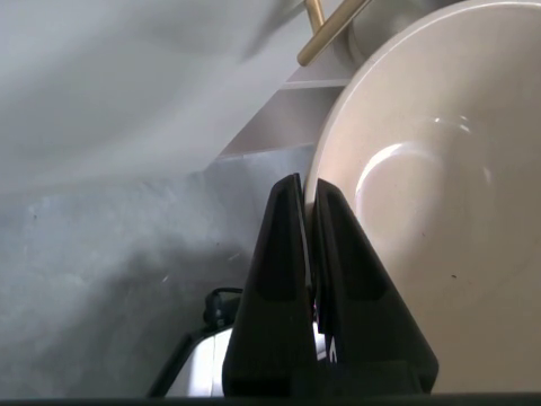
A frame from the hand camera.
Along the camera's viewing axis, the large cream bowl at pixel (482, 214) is 162mm out.
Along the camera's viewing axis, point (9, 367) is 595mm out.
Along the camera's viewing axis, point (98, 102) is 277mm out.
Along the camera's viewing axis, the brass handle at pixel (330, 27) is 222mm out.
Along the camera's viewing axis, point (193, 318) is 724mm out.
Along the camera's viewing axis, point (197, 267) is 739mm out.
